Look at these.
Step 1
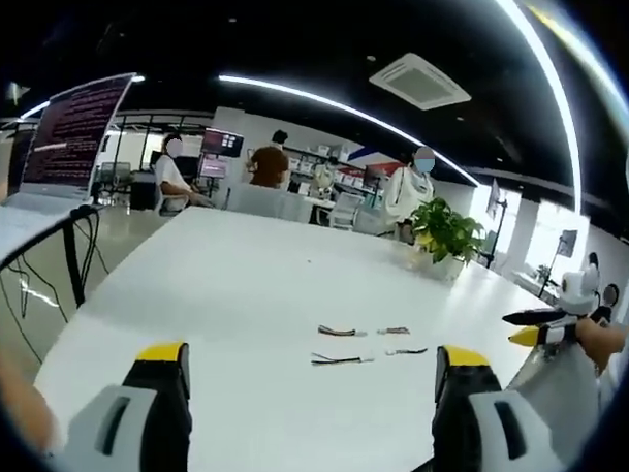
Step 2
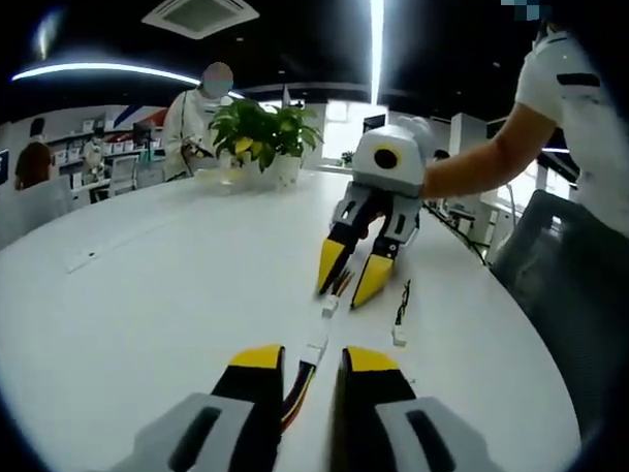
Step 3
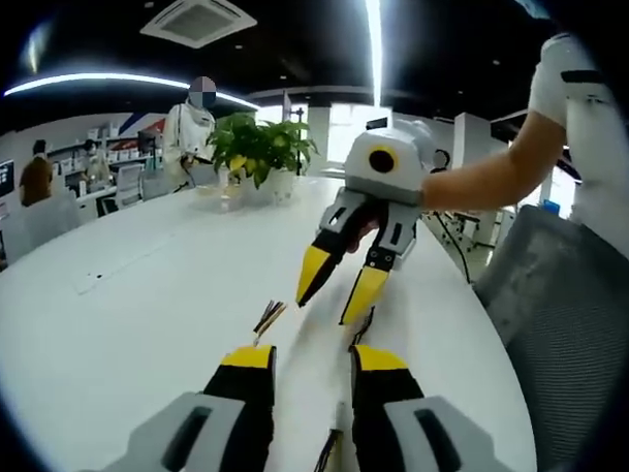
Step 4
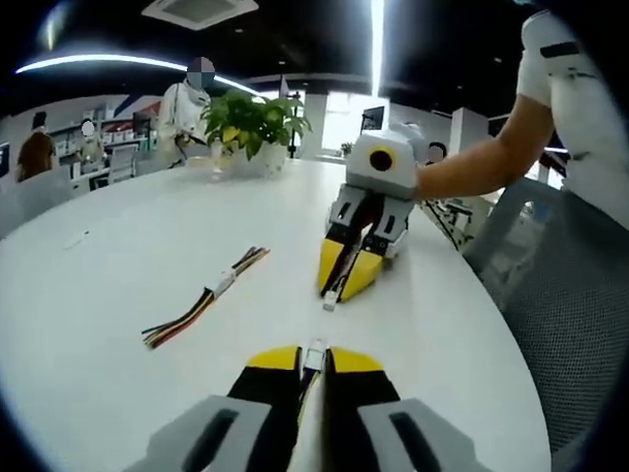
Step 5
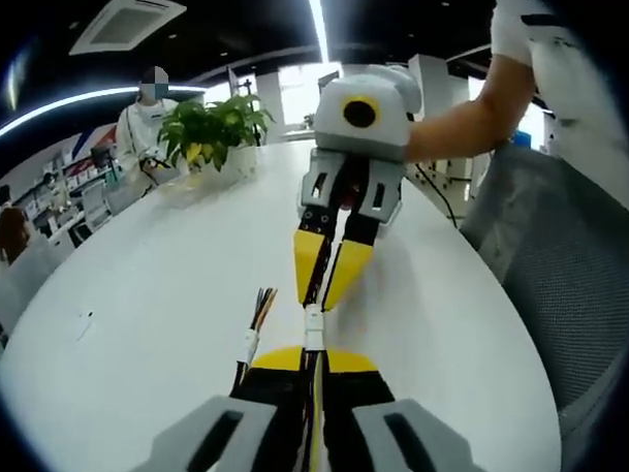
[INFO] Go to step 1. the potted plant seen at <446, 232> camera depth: 75.7 centimeters
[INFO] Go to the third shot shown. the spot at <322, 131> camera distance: 515.5 centimeters
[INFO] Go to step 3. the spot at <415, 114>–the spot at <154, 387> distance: 615.2 centimeters
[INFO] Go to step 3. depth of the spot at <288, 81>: 412.3 centimeters
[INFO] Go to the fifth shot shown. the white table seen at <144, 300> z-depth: 22.8 centimeters
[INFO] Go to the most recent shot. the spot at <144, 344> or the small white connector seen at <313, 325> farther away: The spot at <144, 344>
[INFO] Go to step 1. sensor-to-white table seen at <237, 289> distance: 40.6 centimeters
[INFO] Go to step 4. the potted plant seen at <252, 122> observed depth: 59.3 centimeters
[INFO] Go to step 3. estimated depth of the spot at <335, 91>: 439.0 centimeters
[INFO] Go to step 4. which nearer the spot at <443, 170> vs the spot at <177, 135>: The spot at <443, 170>
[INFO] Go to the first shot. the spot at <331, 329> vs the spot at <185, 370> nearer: The spot at <185, 370>
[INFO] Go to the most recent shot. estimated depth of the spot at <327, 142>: 17.0 centimeters
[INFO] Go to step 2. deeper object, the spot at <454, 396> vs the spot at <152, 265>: The spot at <152, 265>
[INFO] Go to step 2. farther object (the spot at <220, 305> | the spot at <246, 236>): The spot at <246, 236>
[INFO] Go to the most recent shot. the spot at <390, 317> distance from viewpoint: 18.3 centimeters
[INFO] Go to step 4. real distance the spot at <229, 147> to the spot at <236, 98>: 17.0 centimeters
